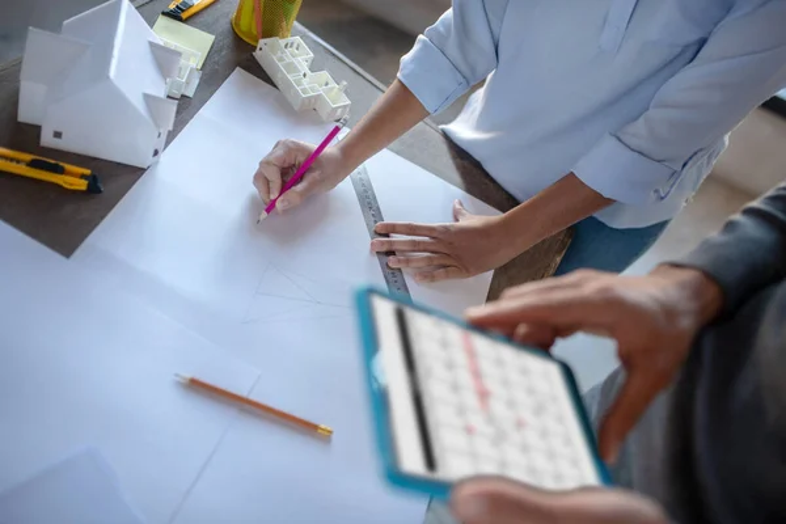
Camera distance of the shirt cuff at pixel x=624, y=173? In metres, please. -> Estimated at 1.226m.
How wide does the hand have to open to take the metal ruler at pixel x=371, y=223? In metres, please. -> I'd put it at 0.024m.
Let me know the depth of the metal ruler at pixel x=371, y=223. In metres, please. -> That's 1.261m.
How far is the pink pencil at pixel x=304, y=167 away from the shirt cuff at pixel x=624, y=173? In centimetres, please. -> About 38.7cm, straight-line.
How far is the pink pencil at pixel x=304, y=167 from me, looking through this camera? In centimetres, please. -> Estimated at 124.4cm.
